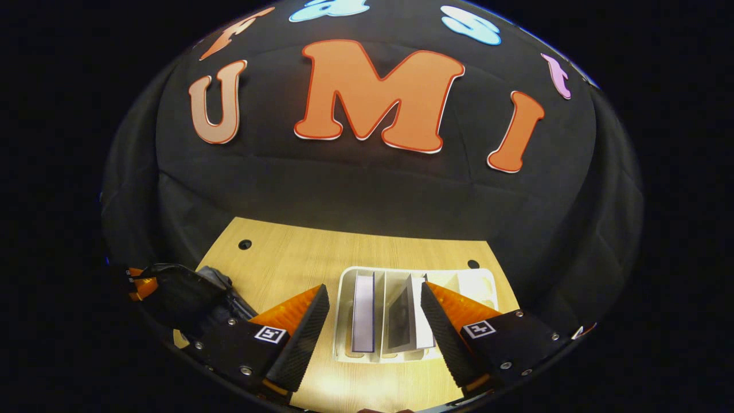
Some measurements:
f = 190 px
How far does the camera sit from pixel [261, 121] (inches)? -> 14.3
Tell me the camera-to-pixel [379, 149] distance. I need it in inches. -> 16.9
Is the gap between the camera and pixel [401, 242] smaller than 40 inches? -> Yes
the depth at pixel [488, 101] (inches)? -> 11.6
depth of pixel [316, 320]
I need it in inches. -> 4.1
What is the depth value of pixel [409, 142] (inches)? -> 16.1
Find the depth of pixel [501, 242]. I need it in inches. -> 27.1
